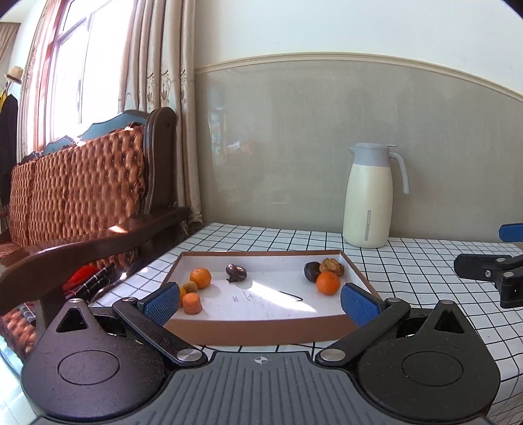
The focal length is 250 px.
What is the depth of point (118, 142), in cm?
68.5
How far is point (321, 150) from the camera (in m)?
0.694
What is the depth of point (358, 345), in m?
0.064
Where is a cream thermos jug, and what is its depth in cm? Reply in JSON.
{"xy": [367, 216], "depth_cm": 57.1}
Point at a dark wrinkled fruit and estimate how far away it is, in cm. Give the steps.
Position in the image: (311, 270)
Edge pixels: (312, 262), (312, 282)
Size in the image = 282 - 262 = 20 px
Real size ≈ 3.8 cm
Depth = focal length · real size / size in the image = 250 · 3.8 / 20 = 47.5 cm
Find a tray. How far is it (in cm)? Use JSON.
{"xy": [275, 307], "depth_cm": 37.7}
